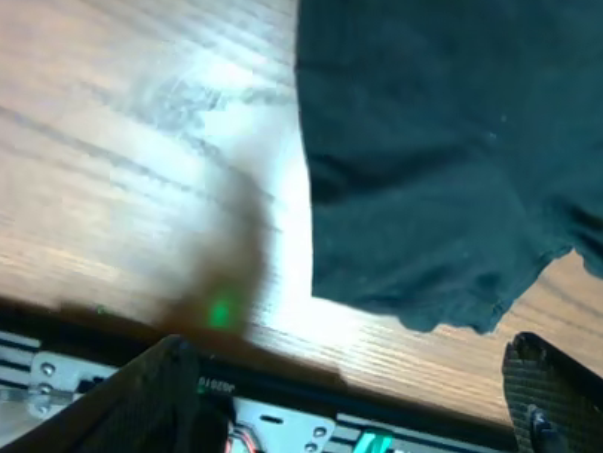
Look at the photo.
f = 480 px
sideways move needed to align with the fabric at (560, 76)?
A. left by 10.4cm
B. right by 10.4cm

B

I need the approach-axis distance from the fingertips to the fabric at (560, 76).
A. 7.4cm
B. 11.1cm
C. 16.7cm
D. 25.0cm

C

